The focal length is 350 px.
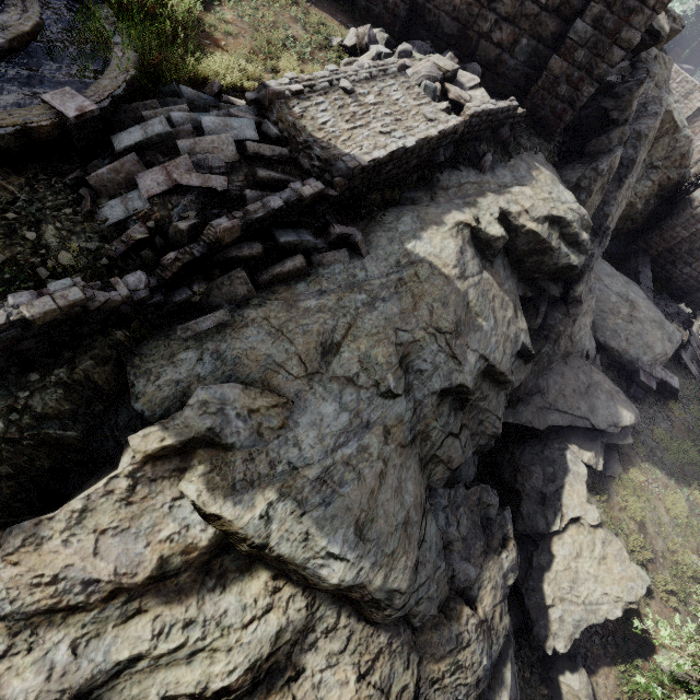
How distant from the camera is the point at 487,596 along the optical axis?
5895mm

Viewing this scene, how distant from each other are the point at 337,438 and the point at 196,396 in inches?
64.5

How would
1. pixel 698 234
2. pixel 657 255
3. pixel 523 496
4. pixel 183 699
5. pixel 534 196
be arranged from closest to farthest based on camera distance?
pixel 183 699
pixel 534 196
pixel 523 496
pixel 698 234
pixel 657 255

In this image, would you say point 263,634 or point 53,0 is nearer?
point 263,634

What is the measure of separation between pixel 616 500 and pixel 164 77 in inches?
683

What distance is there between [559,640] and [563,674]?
1.61m

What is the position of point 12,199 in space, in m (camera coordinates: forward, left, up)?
(4.02, 3.88, 1.73)

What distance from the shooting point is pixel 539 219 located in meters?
7.90

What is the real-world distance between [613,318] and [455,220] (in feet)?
47.7

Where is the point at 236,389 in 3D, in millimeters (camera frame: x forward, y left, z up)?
(3740, 1210, -427)

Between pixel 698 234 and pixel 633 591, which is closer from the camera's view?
pixel 633 591

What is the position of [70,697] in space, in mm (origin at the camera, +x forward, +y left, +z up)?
(3002, 2397, -2979)

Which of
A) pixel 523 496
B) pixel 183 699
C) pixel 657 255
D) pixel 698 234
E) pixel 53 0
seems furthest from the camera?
pixel 657 255

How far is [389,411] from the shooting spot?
4.70 metres

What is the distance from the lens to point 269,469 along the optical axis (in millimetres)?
3736

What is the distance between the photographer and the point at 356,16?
29.3ft

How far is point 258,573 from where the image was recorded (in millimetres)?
3934

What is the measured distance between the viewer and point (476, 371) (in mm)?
5926

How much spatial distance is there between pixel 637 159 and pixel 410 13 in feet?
30.3

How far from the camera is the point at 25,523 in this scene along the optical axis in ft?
10.0

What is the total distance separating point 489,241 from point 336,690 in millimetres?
7508

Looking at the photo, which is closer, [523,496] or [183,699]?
[183,699]

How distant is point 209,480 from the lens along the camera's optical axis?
3.53 meters
